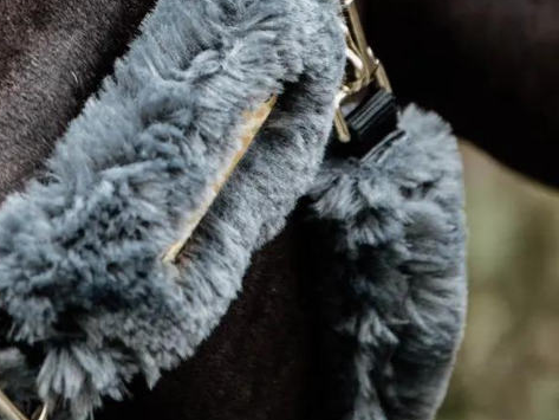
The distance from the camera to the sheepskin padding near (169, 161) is 64 cm.
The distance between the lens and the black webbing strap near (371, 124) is 74 cm.
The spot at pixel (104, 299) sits 64 cm from the camera.
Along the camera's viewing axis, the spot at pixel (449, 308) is 74 cm out.
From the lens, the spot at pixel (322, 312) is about 74 cm away.
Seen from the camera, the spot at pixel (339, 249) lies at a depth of 72 cm.
